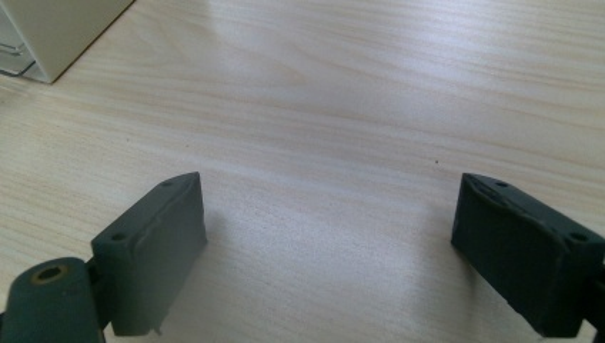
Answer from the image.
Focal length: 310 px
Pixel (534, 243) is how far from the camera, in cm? 7 cm
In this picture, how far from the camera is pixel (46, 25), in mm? 168 mm
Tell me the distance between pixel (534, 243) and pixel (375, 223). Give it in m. 0.07 m
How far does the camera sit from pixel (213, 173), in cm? 15 cm
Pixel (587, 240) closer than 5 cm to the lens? no
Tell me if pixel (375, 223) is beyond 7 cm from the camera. yes
